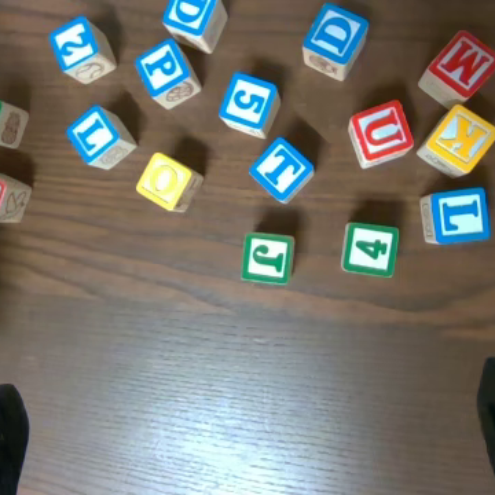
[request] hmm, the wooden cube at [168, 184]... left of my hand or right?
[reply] left
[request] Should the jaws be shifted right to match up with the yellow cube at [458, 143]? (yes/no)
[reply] yes
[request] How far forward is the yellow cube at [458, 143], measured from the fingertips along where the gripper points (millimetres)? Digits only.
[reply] 191
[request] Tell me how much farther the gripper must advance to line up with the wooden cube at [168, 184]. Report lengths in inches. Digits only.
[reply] 8.3
